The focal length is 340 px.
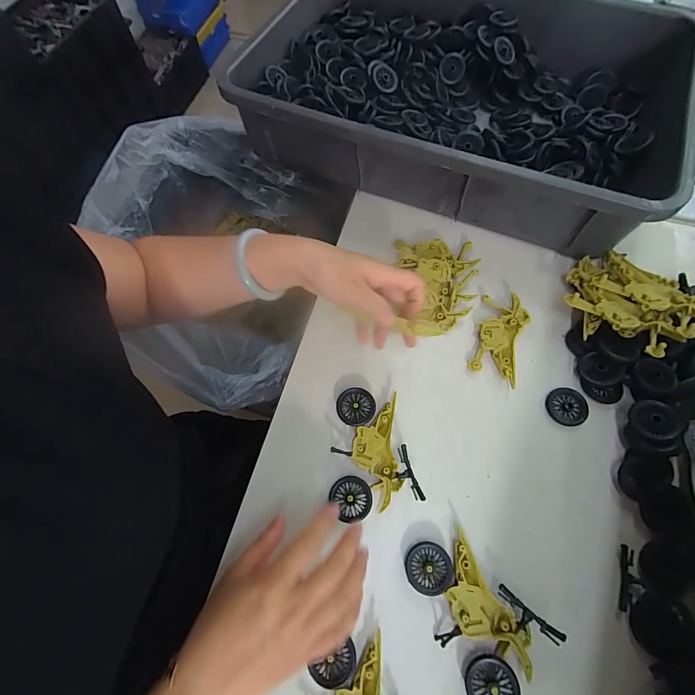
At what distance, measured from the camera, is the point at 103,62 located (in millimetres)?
1204

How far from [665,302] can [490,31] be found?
1.410 ft

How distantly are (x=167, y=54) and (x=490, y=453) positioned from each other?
2143mm

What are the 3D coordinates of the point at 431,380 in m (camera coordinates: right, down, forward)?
(0.087, 0.034, 0.355)

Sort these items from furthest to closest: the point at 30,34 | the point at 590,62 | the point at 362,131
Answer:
1. the point at 30,34
2. the point at 590,62
3. the point at 362,131

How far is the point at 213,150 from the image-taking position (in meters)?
0.648

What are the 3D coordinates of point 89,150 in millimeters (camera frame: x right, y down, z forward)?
(-836, -638, 1106)

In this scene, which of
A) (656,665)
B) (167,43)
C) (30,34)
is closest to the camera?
(656,665)

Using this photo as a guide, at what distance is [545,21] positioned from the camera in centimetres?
47.0

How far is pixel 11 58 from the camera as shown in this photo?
0.924 meters

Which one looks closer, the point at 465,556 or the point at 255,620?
the point at 255,620

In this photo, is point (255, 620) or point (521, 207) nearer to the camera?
point (255, 620)

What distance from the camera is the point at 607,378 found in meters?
0.328

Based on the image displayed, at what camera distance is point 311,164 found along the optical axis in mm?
452

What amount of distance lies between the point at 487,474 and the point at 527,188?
281 millimetres

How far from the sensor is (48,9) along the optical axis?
1.137 meters

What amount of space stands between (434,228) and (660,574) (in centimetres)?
39.6

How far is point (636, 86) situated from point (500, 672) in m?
0.678

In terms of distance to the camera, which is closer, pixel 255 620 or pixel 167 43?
pixel 255 620

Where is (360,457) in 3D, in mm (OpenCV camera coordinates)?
(12, 103, 319)

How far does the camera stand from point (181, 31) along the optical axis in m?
1.601

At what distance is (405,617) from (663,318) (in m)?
0.359

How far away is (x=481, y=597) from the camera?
0.275 metres
